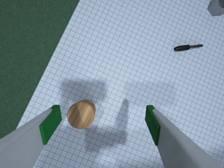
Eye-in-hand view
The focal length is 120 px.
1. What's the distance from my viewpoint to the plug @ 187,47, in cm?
about 23.4 centimetres
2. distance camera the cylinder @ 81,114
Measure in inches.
about 6.6 inches
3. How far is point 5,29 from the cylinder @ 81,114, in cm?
about 128.7 centimetres
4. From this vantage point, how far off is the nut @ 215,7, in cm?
about 24.0 centimetres
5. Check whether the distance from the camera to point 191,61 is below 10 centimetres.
no
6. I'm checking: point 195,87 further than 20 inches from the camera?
no
